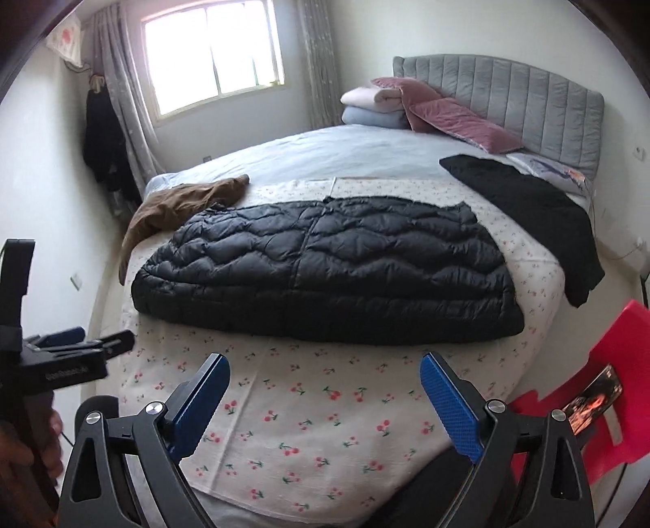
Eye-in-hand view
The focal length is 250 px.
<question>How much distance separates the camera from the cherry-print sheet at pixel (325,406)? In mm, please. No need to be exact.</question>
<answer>Approximately 228 mm</answer>
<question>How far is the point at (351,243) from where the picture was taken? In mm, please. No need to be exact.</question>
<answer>Approximately 315 mm</answer>
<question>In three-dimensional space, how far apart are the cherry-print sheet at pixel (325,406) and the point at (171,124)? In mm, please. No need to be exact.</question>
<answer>Approximately 2540 mm</answer>
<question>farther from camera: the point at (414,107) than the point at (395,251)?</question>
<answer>Yes</answer>
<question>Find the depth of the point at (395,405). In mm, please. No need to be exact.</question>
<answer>Approximately 221 mm</answer>
